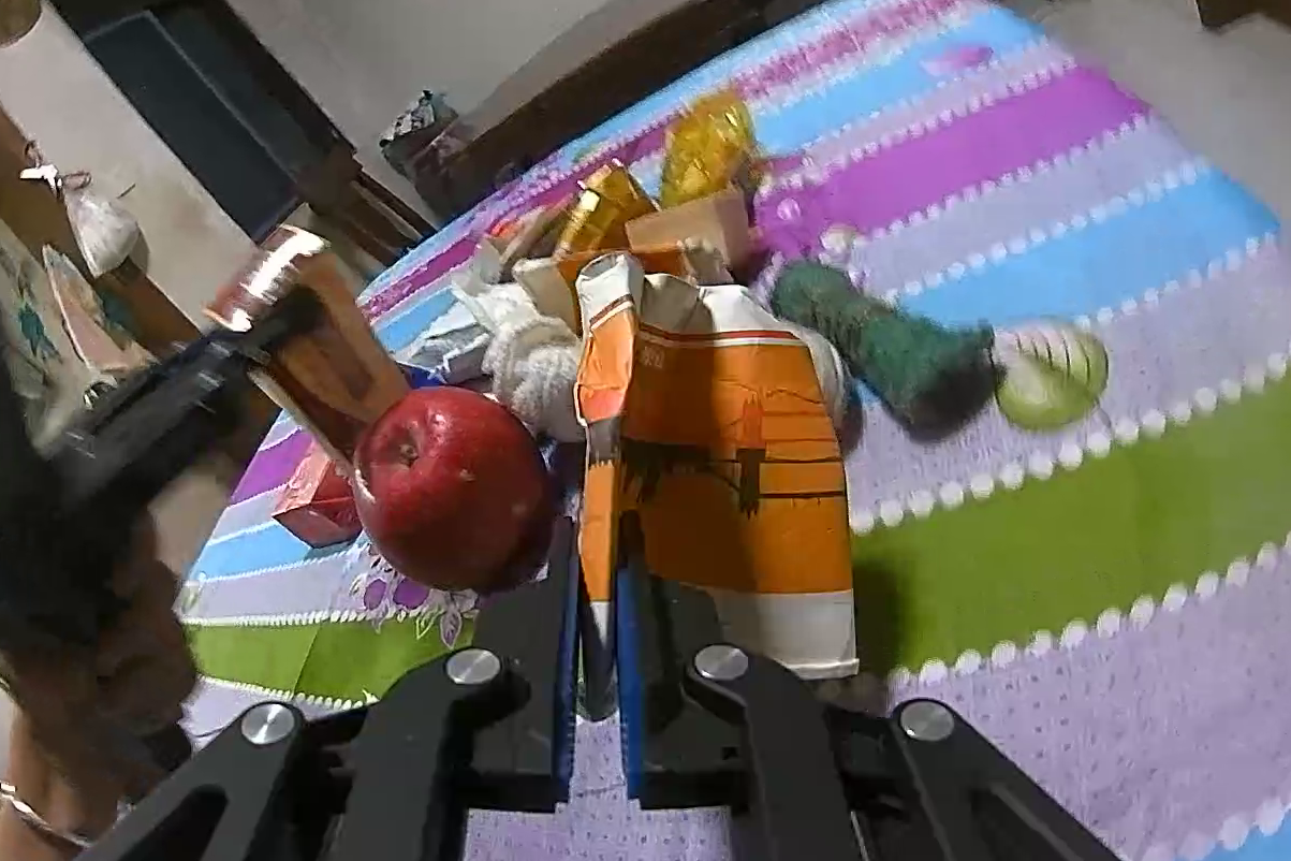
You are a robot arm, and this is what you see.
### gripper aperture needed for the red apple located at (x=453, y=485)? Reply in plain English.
Width-wise, the red apple located at (x=453, y=485) comes in at 78 millimeters.

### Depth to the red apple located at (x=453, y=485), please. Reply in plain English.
From where the picture was taken, the red apple located at (x=453, y=485) is about 234 millimeters away.

